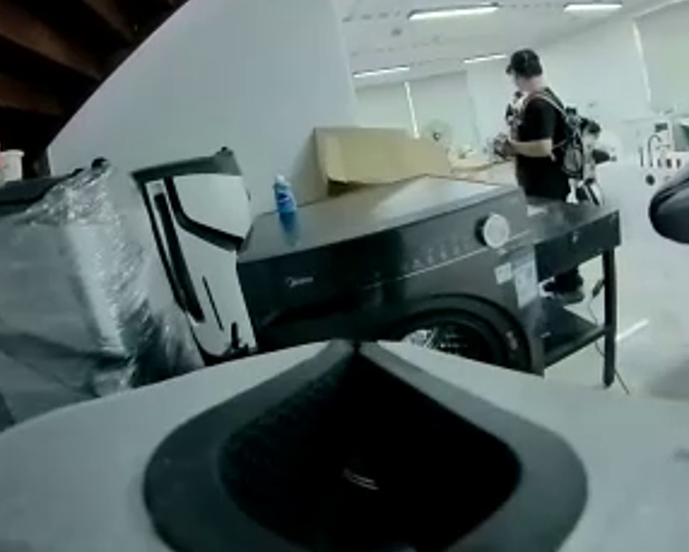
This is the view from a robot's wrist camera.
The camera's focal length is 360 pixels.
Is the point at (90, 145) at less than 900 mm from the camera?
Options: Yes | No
No
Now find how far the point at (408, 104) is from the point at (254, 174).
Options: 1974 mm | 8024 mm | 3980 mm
3980 mm
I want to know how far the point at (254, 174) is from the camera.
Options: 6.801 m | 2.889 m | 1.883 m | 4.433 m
1.883 m
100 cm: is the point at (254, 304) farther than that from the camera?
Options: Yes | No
No
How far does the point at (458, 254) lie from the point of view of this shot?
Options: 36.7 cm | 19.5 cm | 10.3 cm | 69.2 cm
69.2 cm
